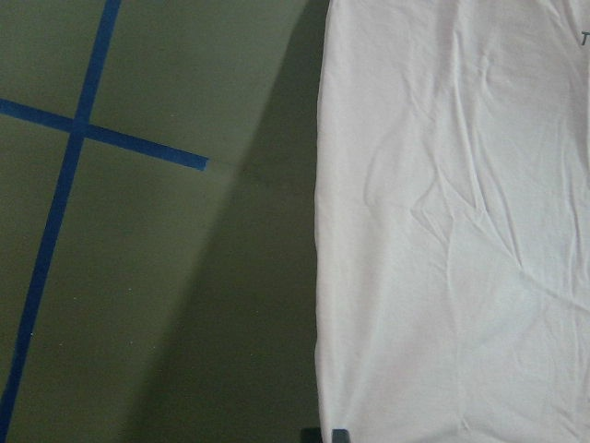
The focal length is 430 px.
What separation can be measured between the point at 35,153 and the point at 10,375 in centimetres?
15.8

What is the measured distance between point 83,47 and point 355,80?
19.2 cm

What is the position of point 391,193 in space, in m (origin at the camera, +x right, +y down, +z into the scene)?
(0.067, -0.021, 0.299)

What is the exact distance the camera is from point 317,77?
0.310 meters

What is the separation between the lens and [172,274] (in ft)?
1.031

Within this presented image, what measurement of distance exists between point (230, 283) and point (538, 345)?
0.775 feet

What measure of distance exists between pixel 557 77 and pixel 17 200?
40.2 cm

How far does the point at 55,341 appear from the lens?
0.311 metres

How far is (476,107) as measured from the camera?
313 mm

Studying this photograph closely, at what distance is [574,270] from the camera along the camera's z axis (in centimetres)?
32.6

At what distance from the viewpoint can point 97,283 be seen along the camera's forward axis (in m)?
0.311

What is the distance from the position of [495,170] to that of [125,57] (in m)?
0.277

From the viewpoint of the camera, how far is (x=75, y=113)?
0.303 metres

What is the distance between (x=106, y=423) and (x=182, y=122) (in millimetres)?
228

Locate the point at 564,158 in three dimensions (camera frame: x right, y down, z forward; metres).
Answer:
(0.202, -0.049, 0.321)

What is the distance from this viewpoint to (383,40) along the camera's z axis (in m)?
0.303

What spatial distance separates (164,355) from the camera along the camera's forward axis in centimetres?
31.8

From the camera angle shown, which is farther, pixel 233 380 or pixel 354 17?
pixel 233 380

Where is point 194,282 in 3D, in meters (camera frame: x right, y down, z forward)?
(-0.074, 0.043, 0.316)

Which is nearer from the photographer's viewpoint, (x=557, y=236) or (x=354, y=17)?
(x=354, y=17)
